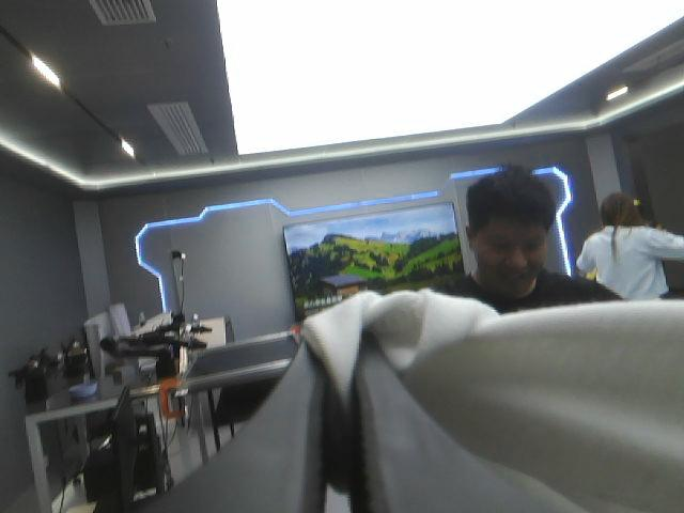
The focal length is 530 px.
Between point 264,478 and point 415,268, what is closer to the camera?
point 264,478

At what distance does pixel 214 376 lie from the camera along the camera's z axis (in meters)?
2.589

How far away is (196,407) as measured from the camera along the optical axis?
3.176 metres

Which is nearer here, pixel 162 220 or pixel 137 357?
pixel 137 357

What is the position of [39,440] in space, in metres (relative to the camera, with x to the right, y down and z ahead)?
(-1.422, 1.007, 2.547)

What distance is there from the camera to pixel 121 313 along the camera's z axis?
5306 mm

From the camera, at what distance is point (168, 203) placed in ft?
17.380

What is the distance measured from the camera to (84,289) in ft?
17.202

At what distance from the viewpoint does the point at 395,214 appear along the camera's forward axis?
520.0 centimetres

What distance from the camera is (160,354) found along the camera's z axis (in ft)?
9.433

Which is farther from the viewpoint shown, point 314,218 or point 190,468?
point 314,218

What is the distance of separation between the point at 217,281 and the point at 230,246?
1.240 ft

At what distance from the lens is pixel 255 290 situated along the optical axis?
532.6 centimetres

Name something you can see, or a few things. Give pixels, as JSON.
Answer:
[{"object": "T-shirt", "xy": [533, 374]}]

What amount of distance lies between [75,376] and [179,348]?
0.569 metres

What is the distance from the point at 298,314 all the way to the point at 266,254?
0.682m

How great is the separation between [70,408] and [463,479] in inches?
116.26

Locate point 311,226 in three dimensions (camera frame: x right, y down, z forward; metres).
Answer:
(-0.256, -0.042, 5.223)
